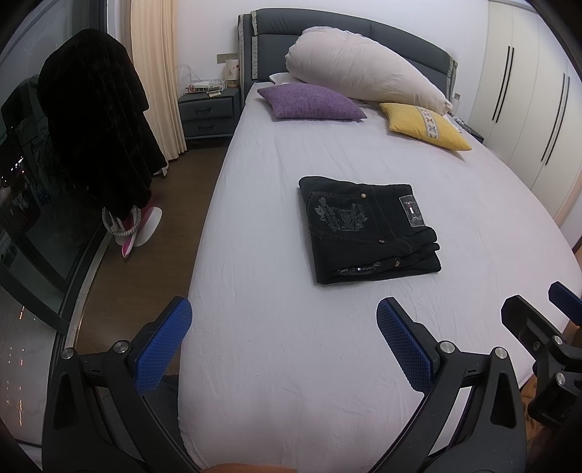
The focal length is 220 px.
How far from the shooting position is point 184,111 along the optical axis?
151.3 cm

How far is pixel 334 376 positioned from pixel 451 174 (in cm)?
81.1

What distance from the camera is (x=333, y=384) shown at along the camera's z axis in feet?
0.77

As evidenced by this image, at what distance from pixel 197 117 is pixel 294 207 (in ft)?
5.28

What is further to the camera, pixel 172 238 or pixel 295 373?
pixel 172 238

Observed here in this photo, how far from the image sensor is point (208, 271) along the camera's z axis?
34.4 centimetres

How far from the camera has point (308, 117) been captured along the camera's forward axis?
34.06 inches

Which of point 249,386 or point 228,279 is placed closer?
point 249,386

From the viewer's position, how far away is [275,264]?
360mm

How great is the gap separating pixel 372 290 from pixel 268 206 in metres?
0.26

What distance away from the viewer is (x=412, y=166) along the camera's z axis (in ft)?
2.16

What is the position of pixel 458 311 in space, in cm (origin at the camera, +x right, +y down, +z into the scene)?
(30.6, 13.7, 30.1)

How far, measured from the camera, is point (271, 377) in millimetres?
238

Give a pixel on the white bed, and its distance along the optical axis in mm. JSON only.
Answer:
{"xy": [291, 345], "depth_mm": 270}

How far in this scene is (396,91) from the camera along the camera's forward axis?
100.1 centimetres

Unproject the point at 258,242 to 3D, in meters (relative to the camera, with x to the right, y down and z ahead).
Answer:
(-0.049, 0.013, 0.392)

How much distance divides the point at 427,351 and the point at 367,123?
3.497ft

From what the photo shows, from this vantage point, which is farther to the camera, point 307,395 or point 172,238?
point 172,238
